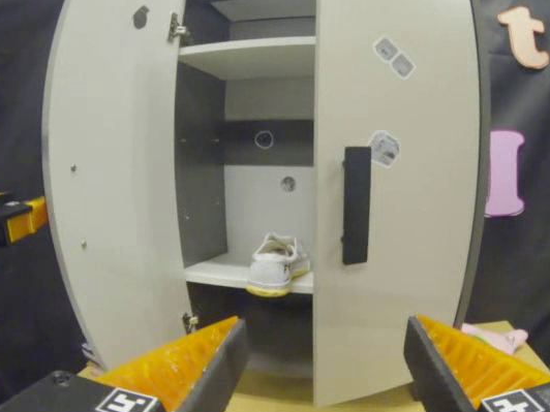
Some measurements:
[INFO] point-to-point distance the shoe at pixel (274, 270)–the surface at (98, 58): 16.1 inches.
[INFO] distant one of the surface at (98, 58), the surface at (170, 25): The surface at (170, 25).
[INFO] distance from the surface at (497, 7) to the surface at (292, 182): 39.6 inches.
[INFO] camera-to-shoe at pixel (274, 270) distance: 18.5 inches.
[INFO] the surface at (197, 347) range from camera: 4.8 inches.
[INFO] direct distance the surface at (415, 151)–the surface at (197, 347): 13.0 inches.
[INFO] measured depth of the surface at (497, 7): 29.4 inches.
